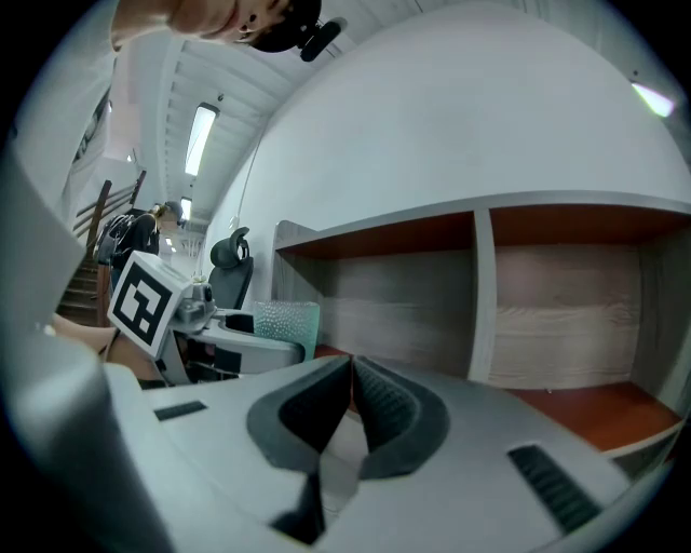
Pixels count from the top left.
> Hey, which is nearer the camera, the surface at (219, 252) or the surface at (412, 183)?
The surface at (412, 183).
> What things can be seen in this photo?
There is a shelf unit, a translucent teal cup, a gripper with dark fingers, a white cube with a black marker, an office chair, a staircase, ceiling lights and people.
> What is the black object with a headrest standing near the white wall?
An office chair
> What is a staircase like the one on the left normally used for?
It is used for walking up or down between different levels.
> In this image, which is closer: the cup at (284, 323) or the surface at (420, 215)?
The surface at (420, 215).
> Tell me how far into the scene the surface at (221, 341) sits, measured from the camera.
Approximately 111 mm.
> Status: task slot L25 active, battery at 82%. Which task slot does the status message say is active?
L25
